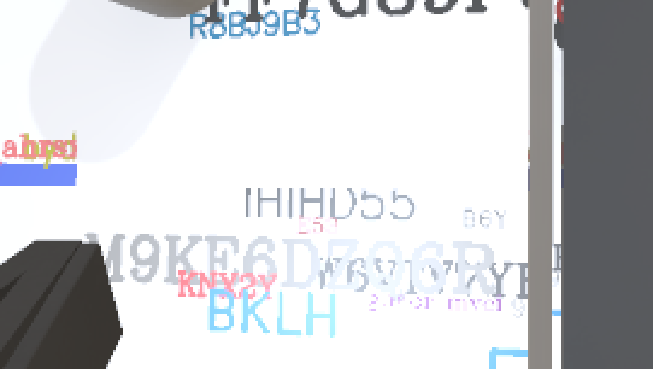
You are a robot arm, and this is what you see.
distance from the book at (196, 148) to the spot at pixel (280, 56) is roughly 0.017 meters
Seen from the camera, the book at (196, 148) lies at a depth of 0.122 meters.
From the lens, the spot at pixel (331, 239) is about 0.114 meters away.
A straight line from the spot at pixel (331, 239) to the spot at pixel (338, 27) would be 0.028 meters long.
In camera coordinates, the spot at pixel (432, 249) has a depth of 0.109 meters.
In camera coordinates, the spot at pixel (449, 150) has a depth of 0.108 meters.
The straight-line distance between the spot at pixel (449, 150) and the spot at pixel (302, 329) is 0.030 meters.
